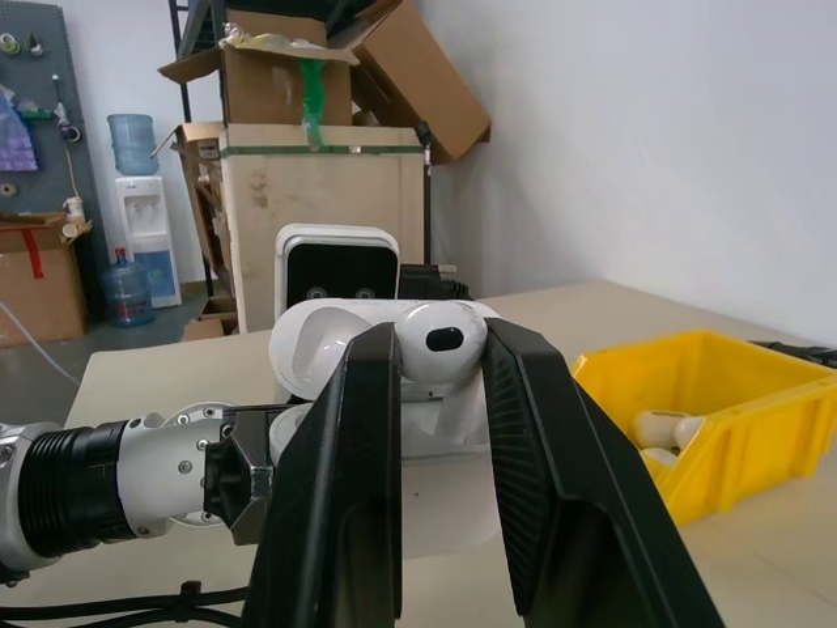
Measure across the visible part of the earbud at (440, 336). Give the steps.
Actual size: about 1.5 cm
Opposite edges: (440, 301), (440, 383)
Size in pixels = 383 - 301 = 82 px
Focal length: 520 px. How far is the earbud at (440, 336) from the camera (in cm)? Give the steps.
Distance from the camera = focal length * actual size / size in pixels = 520 * 1.5 / 82 = 9.5 cm
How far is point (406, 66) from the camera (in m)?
0.97
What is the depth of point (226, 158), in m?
0.92
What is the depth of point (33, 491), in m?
0.23
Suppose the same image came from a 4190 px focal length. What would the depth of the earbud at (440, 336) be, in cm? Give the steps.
Distance from the camera = focal length * actual size / size in pixels = 4190 * 1.5 / 82 = 76.6 cm
